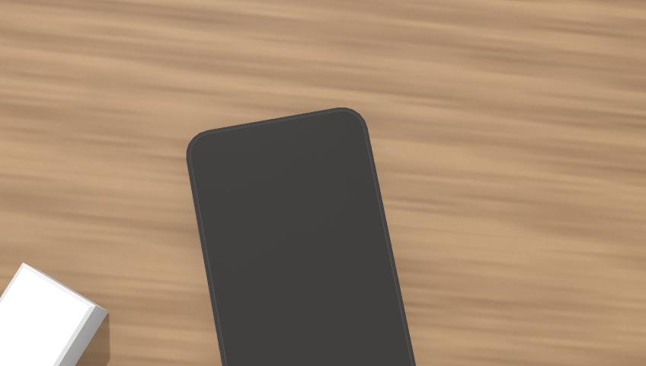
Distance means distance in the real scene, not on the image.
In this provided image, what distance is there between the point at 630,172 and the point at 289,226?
0.467 feet

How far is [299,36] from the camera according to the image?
17.51 inches

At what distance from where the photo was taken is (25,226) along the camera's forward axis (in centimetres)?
42.5

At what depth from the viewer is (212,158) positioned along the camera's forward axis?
42.5cm

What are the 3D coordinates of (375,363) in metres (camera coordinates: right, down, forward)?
(0.020, 0.069, 0.415)

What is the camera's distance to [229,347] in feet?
1.354

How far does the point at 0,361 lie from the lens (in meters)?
0.379

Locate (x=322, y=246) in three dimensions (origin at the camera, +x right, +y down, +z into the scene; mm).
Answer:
(0, 25, 422)

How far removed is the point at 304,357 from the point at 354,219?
0.187ft

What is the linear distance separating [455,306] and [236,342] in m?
0.088

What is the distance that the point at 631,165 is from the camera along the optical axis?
1.455ft

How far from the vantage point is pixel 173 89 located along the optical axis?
0.438 meters

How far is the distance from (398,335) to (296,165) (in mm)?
77

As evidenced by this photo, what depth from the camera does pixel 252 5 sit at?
1.463 ft

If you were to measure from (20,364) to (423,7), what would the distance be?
0.214 metres

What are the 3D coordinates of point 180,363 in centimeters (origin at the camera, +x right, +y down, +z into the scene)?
(-5.5, 7.0, 41.9)

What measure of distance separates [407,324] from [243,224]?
76mm

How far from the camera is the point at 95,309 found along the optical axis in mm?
390

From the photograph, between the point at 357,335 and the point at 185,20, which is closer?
the point at 357,335
